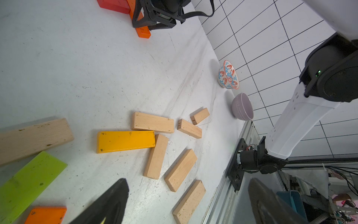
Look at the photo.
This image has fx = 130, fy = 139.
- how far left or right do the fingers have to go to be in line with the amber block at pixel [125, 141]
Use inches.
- Taken left-right from the claw, the amber block at pixel [125, 141] is located 3.8 inches to the left.
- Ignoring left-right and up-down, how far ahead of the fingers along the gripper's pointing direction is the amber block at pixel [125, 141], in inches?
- Looking down the gripper's axis, the fingertips are behind the amber block at pixel [125, 141] by 4.0 inches.
